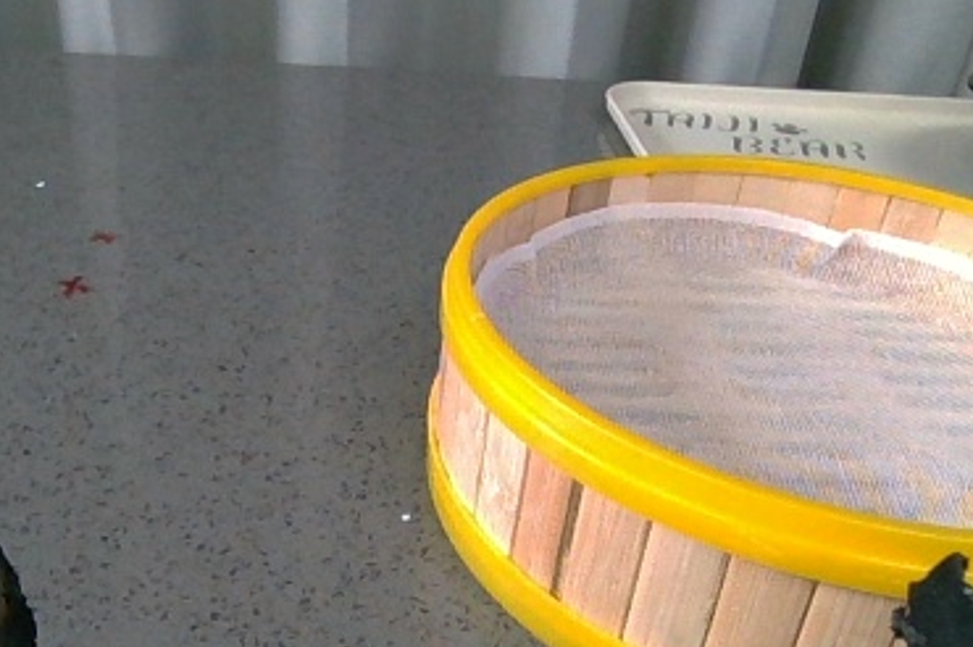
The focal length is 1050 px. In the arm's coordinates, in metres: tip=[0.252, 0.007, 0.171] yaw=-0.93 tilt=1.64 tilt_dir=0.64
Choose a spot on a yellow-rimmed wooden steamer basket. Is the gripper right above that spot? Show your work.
Yellow-rimmed wooden steamer basket: pixel (716, 593)
Going straight down, the gripper lands: below the picture
Error right in the picture ≈ 0.068 m
Error up in the picture ≈ 0.099 m
Picture right, in the arm's axes = (cos(yaw), sin(yaw)) = (cos(-0.93), sin(-0.93)) = (0.598, -0.802)
Picture up, in the arm's axes = (-sin(yaw), cos(yaw)) = (0.802, 0.598)
Move = error right · picture right + error up · picture up = 0.068 · (0.598, -0.802) + 0.099 · (0.802, 0.598) = (0.120, 0.005) m
Target = tip + move = (0.252, 0.007) + (0.120, 0.005) = (0.372, 0.012) m
Distance to move = √(0.120² + 0.005²) = 0.120 m
Lined up (within 0.02 m)? 0.120 ≥ 0.02, so no
